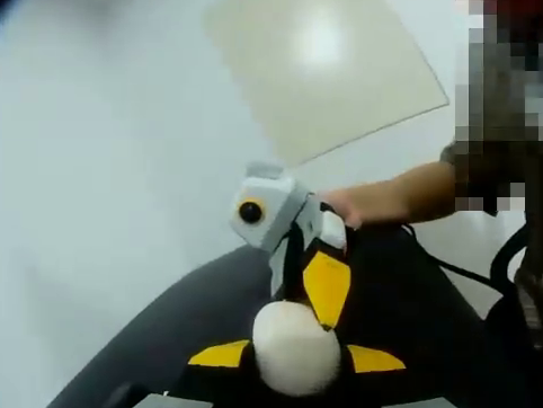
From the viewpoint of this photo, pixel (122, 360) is 11.0 inches away.
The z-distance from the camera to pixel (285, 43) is 25.7 inches.
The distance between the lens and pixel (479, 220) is 23.2 inches.
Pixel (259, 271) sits 15.7 inches from the camera.
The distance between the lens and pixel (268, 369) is 3.7 inches.
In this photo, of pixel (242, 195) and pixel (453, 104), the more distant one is pixel (453, 104).
